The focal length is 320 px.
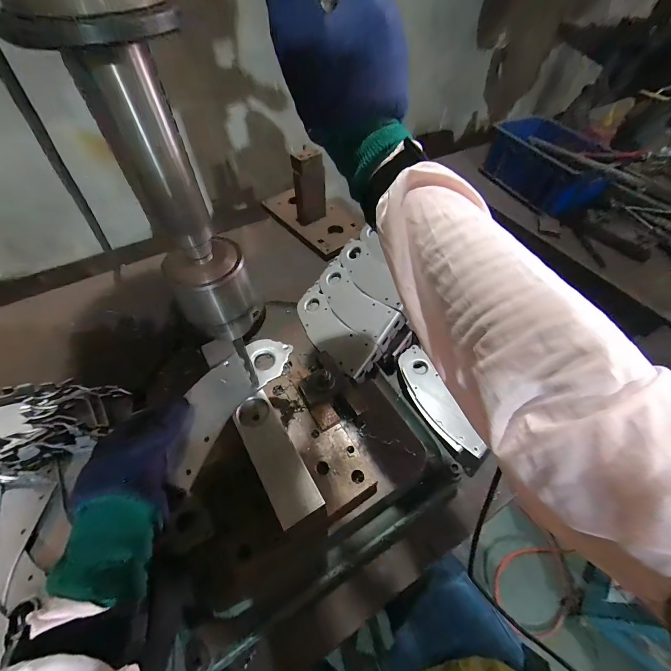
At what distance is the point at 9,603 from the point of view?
0.889 ft

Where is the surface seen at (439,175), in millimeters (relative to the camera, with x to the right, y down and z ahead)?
(74, -114, 225)

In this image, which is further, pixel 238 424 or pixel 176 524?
pixel 176 524

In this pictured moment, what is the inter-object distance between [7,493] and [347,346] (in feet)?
1.372

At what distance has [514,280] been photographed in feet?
0.617

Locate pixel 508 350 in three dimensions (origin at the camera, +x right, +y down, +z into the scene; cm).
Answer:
(10.3, 0.9, 18.8)

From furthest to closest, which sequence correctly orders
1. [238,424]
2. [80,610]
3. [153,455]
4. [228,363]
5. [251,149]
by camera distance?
[251,149], [228,363], [238,424], [153,455], [80,610]

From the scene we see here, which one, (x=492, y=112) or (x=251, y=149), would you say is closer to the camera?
(x=251, y=149)

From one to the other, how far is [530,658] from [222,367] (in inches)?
21.96

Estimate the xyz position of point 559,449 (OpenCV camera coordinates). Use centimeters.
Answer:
(11.9, 6.0, 16.7)

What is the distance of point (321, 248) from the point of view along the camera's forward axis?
29.27 inches

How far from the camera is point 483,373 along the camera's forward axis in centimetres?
20.2

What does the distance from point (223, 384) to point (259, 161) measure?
0.965 m

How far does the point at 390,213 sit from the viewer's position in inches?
9.10

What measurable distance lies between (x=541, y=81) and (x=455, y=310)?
1.836m

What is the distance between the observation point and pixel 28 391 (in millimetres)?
468

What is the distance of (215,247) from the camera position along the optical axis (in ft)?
0.658

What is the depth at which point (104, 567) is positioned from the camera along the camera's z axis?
0.719ft

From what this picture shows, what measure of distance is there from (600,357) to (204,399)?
0.317 meters

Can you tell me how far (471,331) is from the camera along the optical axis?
20.6cm

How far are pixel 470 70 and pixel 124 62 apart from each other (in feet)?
5.226

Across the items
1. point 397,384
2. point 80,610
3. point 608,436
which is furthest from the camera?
point 397,384

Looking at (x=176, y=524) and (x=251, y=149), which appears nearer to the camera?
(x=176, y=524)
